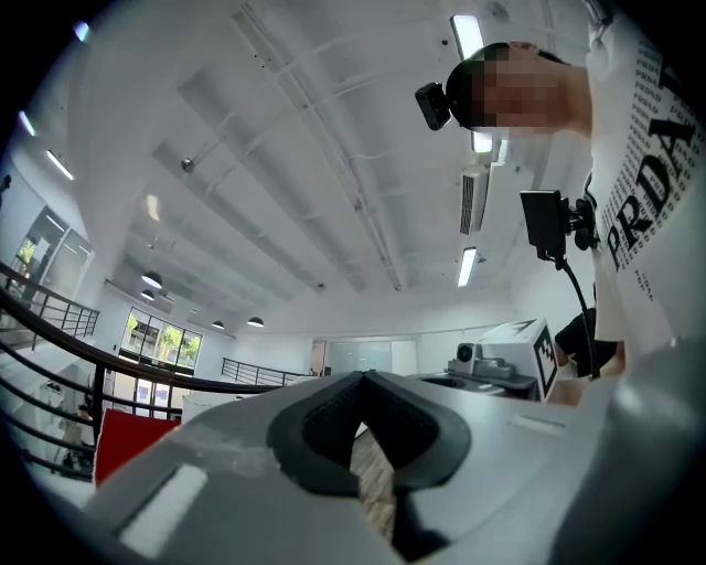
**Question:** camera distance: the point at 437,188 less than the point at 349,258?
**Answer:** Yes

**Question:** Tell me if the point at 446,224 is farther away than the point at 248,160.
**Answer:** Yes

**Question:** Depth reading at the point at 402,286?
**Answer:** Maybe 4.79 metres.

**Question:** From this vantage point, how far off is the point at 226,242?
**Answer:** It's roughly 3.64 metres from the lens.

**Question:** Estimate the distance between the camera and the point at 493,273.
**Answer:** Its depth is about 3.84 metres.

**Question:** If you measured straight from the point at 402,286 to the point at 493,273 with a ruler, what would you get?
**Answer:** 2.69 metres

